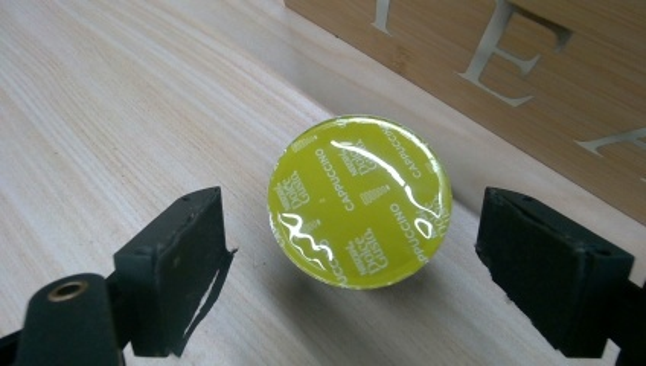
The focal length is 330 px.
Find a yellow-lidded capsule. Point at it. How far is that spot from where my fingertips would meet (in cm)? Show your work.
Where the fingertips would meet: pixel (348, 202), depth ≈ 11.2 cm
Yellow-lidded capsule: pixel (360, 200), depth ≈ 9.3 cm
Forward = object depth − fingertip depth = 9.3 − 11.2 = -1.9 cm
Right of the fingertips ≈ 0.2 cm
Down from the fingertips ≈ -0.2 cm
Straight-line distance = √(forward² + right² + down²) = √((-1.9)² + 0.2² + (-0.2)²) = 1.9 cm
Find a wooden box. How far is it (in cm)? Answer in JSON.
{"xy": [488, 60], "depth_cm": 11.6}
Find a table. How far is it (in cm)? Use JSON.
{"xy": [115, 115], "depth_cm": 16.1}
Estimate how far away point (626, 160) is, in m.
0.11
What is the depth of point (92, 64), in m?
0.17
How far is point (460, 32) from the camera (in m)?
0.12
